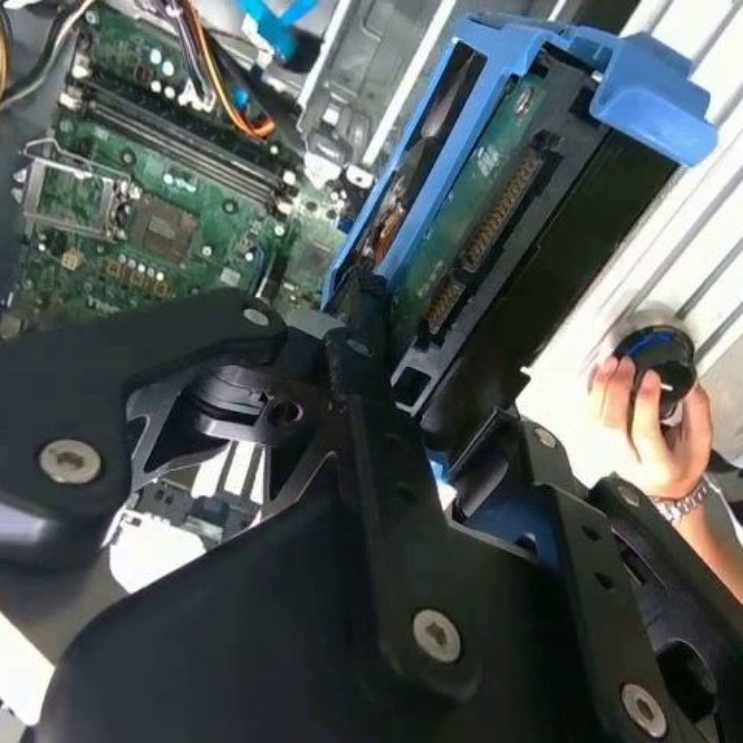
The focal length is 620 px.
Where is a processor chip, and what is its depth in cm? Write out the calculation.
Position in the image: (164, 228)
Edge pixels: (135, 216), (190, 241)
Size in pixels = √((190 − 135)² + (241 − 216)²) = 60 px
Actual size ≈ 4.2 cm
Depth = focal length × actual size ÷ size in pixels = 620 × 4.2 ÷ 60 = 43.4 cm
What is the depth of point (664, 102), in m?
0.097
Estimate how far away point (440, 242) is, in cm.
13.3
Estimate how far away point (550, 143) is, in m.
0.108
